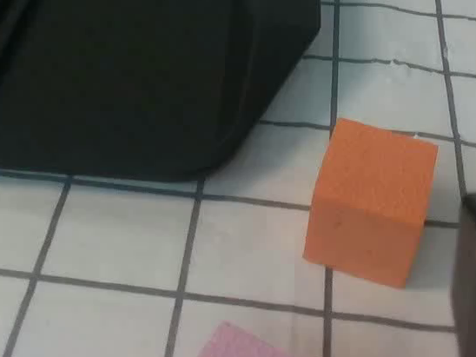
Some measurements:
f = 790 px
### Looking at this picture, how long is the orange cube?
Best guess, 0.048 metres.

### Would you mind estimating how wide the orange cube is?
Around 0.034 metres across.

### How far away does the orange cube sit from the point where this was shot?
Roughly 0.232 metres.

